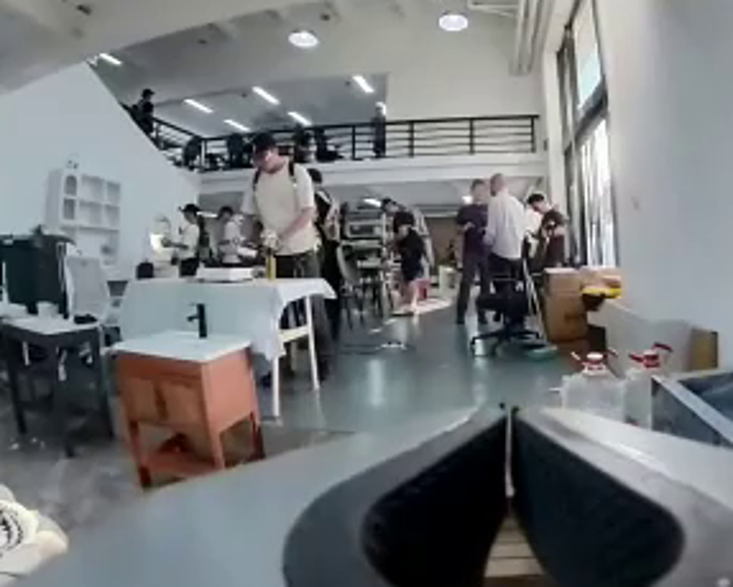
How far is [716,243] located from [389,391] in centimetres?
216.2

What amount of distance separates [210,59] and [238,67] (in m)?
0.70

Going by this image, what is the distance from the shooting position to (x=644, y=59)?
5.418 feet

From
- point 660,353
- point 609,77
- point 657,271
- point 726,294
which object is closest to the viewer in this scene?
point 726,294

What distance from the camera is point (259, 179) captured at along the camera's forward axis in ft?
9.09

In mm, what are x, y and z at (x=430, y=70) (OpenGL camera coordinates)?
(782, 3310, -5149)

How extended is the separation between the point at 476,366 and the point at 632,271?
1.42 m

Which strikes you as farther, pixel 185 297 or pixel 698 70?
pixel 185 297

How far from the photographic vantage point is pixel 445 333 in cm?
425.3

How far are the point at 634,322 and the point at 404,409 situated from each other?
1451 millimetres

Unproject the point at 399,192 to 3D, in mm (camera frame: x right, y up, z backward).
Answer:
(448, 1481, -5663)

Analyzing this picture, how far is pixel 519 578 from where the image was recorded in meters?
1.18

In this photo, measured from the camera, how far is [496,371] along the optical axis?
2797mm

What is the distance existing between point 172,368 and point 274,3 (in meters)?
2.04

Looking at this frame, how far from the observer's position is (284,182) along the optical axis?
8.895 ft

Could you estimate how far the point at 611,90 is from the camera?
234.1 centimetres

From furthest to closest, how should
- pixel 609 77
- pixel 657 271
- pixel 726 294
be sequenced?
pixel 609 77
pixel 657 271
pixel 726 294

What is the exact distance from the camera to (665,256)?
5.866 ft

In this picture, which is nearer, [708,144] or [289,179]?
[708,144]

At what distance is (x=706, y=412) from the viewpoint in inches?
26.23

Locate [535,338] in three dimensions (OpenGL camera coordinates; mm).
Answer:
(1438, -435, -3202)

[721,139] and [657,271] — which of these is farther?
[657,271]

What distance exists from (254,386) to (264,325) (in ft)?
1.10
